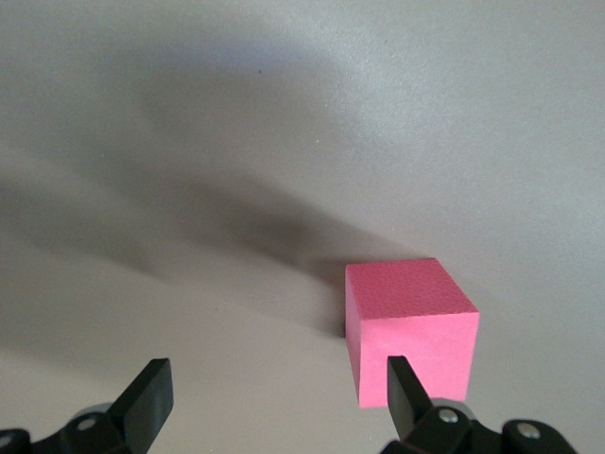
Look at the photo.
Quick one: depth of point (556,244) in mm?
237 mm.
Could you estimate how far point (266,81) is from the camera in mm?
Estimated at 194 mm.
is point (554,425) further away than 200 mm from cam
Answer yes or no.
yes
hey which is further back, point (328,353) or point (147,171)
It would be point (328,353).
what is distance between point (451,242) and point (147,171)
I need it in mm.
Best guess: 190 mm.
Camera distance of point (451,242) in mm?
Around 234 mm.
